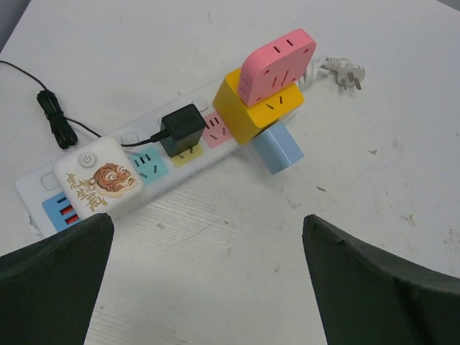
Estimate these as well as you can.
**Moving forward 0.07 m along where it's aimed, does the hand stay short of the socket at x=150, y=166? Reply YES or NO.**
YES

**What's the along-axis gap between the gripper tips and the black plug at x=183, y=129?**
13.8 cm

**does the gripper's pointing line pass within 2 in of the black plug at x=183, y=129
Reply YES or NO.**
NO

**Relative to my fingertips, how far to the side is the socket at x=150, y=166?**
Left by 6.5 cm

